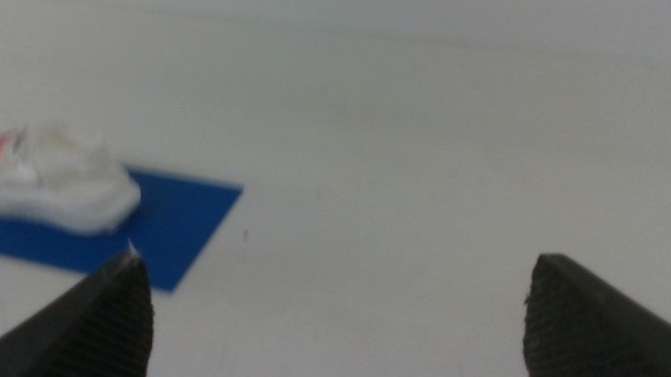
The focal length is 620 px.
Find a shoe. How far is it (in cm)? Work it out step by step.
Location: (47, 175)
Edges: (40, 222), (60, 124)
Apparent span = sqrt((60 - 40)^2 + (222 - 124)^2) = 100 px
Actual span: about 6.3 cm
Distance from the camera = focal length * actual span / apparent span = 620 * 6.3 / 100 = 39.1 cm
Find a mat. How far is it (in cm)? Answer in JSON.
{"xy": [191, 211], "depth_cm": 39.4}
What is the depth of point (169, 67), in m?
0.577
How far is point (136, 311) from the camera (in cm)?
10.3
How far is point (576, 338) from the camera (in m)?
0.100
